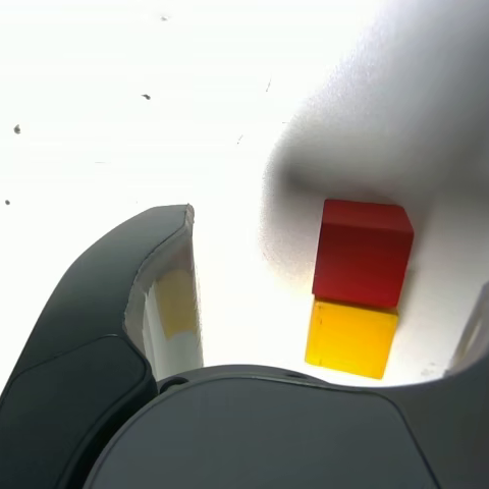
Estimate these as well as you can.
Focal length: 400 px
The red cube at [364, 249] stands 4.0 cm high.
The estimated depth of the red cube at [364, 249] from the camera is 18.4 cm.
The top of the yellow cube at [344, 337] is 4.0 cm above the table.
